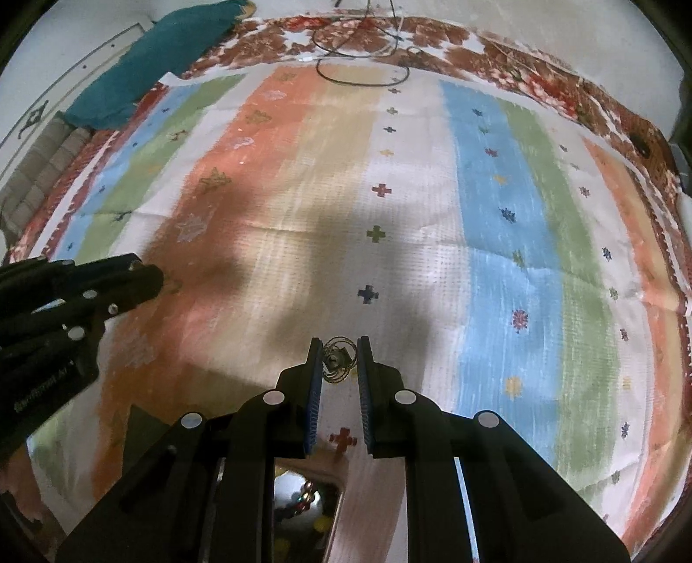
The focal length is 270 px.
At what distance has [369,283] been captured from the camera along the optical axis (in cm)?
21.9

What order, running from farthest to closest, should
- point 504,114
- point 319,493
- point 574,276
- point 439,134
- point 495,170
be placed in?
1. point 504,114
2. point 439,134
3. point 495,170
4. point 574,276
5. point 319,493

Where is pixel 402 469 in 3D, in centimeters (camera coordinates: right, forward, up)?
(4.0, 15.5, -13.3)

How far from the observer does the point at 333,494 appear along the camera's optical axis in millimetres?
147

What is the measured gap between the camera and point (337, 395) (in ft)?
0.601

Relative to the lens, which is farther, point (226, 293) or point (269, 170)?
point (269, 170)

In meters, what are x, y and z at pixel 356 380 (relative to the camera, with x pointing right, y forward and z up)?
(0.008, 0.187, -0.072)

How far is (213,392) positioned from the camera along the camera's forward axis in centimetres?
18.1

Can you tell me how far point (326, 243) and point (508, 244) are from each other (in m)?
0.176

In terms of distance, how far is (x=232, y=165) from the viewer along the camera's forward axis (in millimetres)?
280

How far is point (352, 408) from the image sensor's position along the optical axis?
17.9cm

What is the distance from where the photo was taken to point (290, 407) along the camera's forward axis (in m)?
0.074

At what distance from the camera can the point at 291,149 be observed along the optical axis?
29.0 cm

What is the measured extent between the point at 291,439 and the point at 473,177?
30.7 centimetres

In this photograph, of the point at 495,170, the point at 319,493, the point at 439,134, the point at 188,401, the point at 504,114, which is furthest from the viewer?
the point at 504,114

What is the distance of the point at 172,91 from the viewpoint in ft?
1.375

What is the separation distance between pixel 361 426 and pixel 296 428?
124 mm

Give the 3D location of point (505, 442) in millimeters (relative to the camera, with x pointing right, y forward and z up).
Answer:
(43, 54, -43)

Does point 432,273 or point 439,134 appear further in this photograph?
point 439,134

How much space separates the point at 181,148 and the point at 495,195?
1.381ft

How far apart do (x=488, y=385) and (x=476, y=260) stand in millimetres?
108

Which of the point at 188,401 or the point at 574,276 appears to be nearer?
the point at 188,401

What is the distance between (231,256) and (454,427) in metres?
0.224
